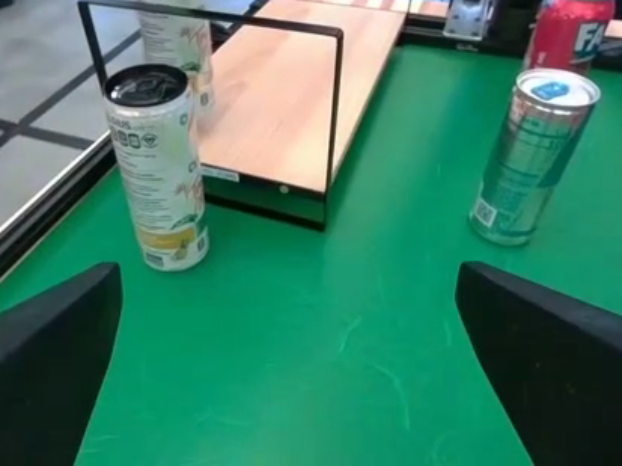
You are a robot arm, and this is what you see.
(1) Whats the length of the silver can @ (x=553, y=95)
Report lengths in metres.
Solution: I'd put the silver can @ (x=553, y=95) at 0.140 m.
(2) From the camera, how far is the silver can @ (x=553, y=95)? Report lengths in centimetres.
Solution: It's about 33.0 cm away.
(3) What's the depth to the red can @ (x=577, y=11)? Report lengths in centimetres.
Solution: Around 48.4 cm.
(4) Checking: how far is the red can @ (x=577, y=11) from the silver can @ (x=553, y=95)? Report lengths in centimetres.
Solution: Just about 23.0 cm.
